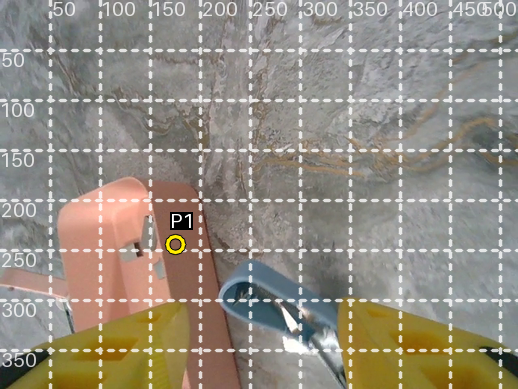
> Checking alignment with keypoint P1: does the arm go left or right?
left
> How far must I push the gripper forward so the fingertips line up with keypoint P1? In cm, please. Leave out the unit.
8.5
